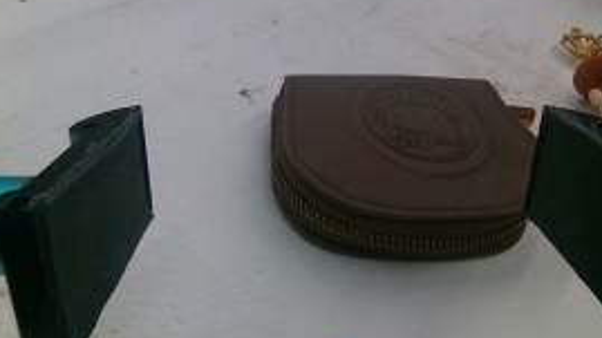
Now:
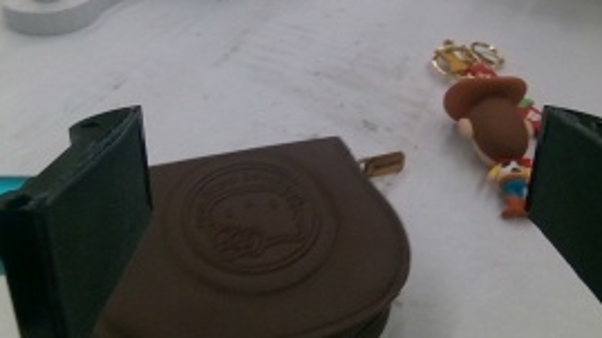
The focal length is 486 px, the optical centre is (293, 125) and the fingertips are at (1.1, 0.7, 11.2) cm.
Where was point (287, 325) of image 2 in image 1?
[454, 202]
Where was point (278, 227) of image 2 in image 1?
[442, 133]
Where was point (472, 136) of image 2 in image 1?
out of view
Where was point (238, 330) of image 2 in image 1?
[414, 196]
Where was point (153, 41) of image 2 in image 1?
out of view
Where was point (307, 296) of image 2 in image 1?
[469, 185]
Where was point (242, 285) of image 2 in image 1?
[416, 167]
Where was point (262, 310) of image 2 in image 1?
[433, 187]
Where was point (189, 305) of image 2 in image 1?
[373, 171]
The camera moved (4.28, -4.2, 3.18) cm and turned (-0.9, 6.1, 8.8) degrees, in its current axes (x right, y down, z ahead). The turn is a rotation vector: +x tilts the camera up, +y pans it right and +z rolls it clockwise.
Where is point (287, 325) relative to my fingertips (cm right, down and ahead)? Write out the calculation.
Same point in image 1: (454, 202)
Lens distortion: small
Without the rotation = (454, 202) rotated by (0.9, -6.1, -8.8) degrees = (407, 171)
Shift in y = 171 − 325 = -154 px
Pixels from centre = 171 − 125 = 46 px
Depth = (focal length × move down − pixels from centre × move ahead) / shift = (486 × (-4.2) − 46 × 3.18) / (-154) = (-2041.2 − 146.28) / (-154) = -2187.48 / (-154) = 14.2 cm
Right of the camera = (x − centre x) × depth / focal length = (287 − 293) × 14.2 / 486 = -0.2 cm
Down from the camera = (y − centre y) × depth / focal length = (325 − 125) × 14.2 / 486 = 5.8 cm
From the fingertips = (right, down, depth) − fingertips = (-0.2, 5.8, 14.2) − (1.1, 0.7, 11.2) = (-1.3, 5.1, 3.0) cm
If I closed now, would that point be between the fingertips? no
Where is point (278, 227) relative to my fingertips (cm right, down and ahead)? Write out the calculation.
Same point in image 1: (442, 133)
Lens distortion: small
Without the rotation = (442, 133) rotated by (0.9, -6.1, -8.8) degrees = (386, 107)
Shift in y = 107 − 227 = -120 px
Pixels from centre = 107 − 125 = -18 px
Depth = (focal length × move down − pixels from centre × move ahead) / shift = (486 × (-4.2) − (-18) × 3.18) / (-120) = (-2041.2 − (-57.24)) / (-120) = -1983.96 / (-120) = 16.5 cm
Right of the camera = (x − centre x) × depth / focal length = (278 − 293) × 16.5 / 486 = -0.5 cm
Down from the camera = (y − centre y) × depth / focal length = (227 − 125) × 16.5 / 486 = 3.5 cm
From the fingertips = (right, down, depth) − fingertips = (-0.5, 3.5, 16.5) − (1.1, 0.7, 11.2) = (-1.6, 2.8, 5.3) cm
If I closed now, would that point be between the fingertips? no
